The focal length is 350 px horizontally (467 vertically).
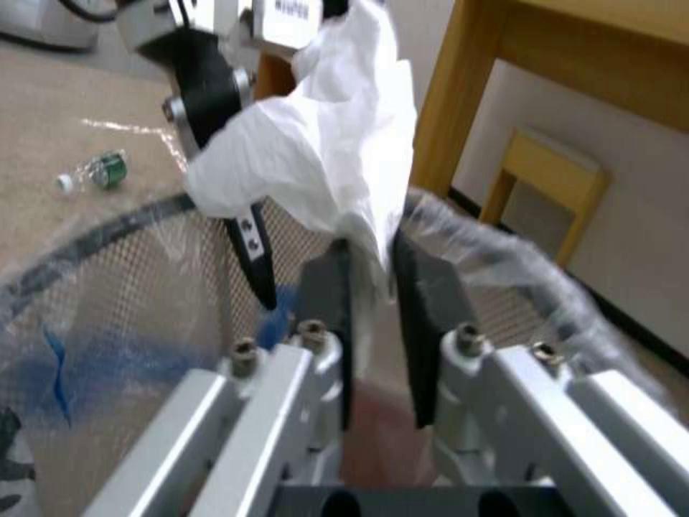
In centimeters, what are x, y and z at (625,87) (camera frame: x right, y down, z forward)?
(101.1, -46.4, 125.9)

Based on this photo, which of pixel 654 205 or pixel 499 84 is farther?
pixel 499 84

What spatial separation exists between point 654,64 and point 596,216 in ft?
1.375

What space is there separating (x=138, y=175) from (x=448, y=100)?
1.179 m

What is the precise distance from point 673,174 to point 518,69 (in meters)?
0.661

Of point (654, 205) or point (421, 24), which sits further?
point (421, 24)

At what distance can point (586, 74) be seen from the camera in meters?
1.341

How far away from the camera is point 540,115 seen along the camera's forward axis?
1517mm

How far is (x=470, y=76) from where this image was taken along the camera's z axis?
1.513 metres

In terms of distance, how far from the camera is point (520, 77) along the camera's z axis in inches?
61.72

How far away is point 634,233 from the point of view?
4.227 ft

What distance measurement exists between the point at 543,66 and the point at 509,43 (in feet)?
0.574

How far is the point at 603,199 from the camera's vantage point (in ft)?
4.452

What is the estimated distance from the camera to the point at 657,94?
3.937 ft

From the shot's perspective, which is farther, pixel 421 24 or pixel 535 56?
pixel 421 24

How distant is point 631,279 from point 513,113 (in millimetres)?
702

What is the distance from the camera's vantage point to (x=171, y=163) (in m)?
1.043

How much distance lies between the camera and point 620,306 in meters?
1.323

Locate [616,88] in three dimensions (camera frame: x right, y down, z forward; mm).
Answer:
(995, -467, 1278)

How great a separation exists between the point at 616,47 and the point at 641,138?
26.3 cm

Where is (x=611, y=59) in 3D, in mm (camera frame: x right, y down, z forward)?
(976, -547, 1282)
